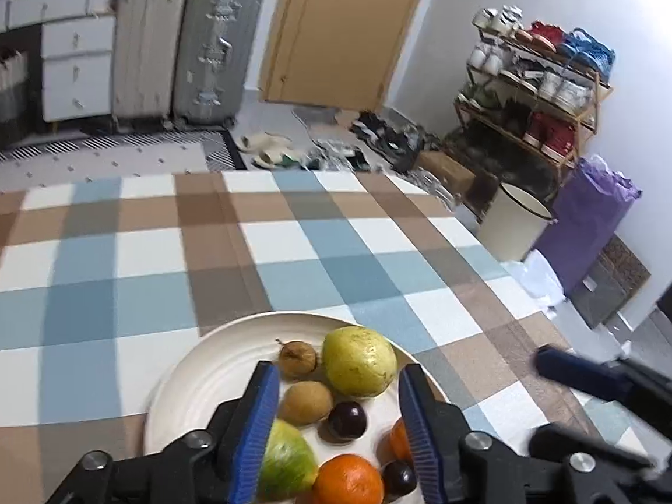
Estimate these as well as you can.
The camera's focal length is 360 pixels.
Question: The yellow-green fruit at 360,362 width? Answer in millimeters. Leave out the unit.
Answer: 48

Question: Range to the shoe rack? Answer in millimeters. Leave out the unit.
Answer: 1159

Question: Tell me the distance from the viewpoint to the small brown fruit at 295,359. Answer in millimeters. Leave out the unit.
Answer: 233

